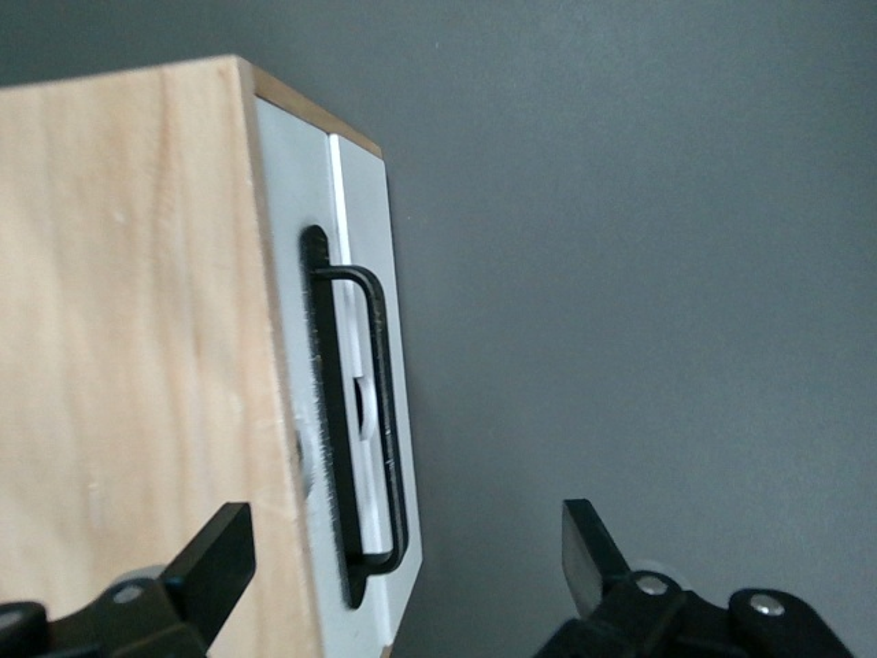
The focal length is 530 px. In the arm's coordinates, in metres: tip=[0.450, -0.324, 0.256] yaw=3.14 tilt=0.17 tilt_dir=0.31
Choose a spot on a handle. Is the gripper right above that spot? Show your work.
Handle: at (385, 411)
Where the gripper would land: (482, 367)
Error right in the picture ~ -0.037 m
Error up in the picture ~ 0.006 m, after correcting for the viewing angle (in raw pixels, the point is below the landing spot)
Picture right, in the arm's axes = (cos(yaw), sin(yaw)) = (cos(3.14), sin(3.14)) = (-1.000, 0.002)
Picture up, in the arm's axes = (-sin(yaw), cos(yaw)) = (-0.002, -1.000)
Move = error right * picture right + error up * picture up = -0.037 * (-1.000, 0.002) + 0.006 * (-0.002, -1.000) = (0.037, -0.006) m
Goal = tip + move = (0.450, -0.324) + (0.037, -0.006) = (0.487, -0.330) m
Distance to move = sqrt(0.037**2 + (-0.006)**2) = 0.037 m
Lined up (within 0.02 m)? 0.037 >= 0.02, so no
